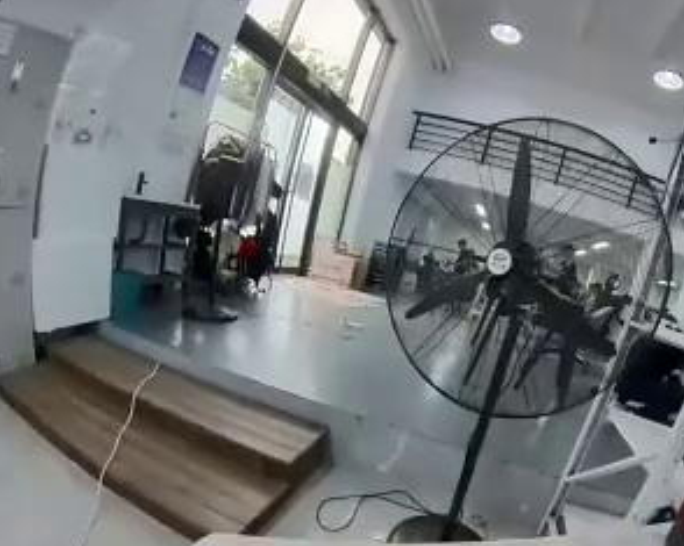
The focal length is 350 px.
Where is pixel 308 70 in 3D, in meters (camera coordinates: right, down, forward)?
(-0.536, -2.597, 4.665)

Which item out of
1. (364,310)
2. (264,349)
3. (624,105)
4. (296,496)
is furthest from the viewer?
(624,105)

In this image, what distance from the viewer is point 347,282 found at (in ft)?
18.129

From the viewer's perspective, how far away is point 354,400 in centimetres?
164.9

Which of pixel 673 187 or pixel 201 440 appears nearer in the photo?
pixel 673 187

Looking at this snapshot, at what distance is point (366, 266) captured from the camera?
5.751 m

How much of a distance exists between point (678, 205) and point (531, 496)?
1361 millimetres

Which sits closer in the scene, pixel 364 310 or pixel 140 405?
pixel 140 405

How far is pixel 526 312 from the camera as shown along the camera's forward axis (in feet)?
2.677

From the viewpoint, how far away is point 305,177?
212.97 inches

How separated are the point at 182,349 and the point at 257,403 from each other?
63.2 cm

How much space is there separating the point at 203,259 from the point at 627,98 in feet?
21.703

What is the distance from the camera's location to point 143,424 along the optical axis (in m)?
1.516

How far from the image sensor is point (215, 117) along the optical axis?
3649mm

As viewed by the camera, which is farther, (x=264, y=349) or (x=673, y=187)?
(x=264, y=349)

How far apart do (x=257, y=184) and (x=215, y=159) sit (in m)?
0.518

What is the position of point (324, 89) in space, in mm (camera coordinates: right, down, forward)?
(-338, -2551, 5074)

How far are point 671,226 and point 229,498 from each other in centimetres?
187.9

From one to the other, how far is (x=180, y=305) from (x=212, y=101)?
1.828 meters

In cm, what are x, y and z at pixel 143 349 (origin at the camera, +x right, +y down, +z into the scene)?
(-119.4, 38.7, 208.2)

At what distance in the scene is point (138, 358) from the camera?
6.582 ft

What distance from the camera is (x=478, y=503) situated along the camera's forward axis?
1234mm

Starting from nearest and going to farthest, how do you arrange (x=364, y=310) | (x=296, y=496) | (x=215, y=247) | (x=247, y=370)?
1. (x=296, y=496)
2. (x=247, y=370)
3. (x=215, y=247)
4. (x=364, y=310)
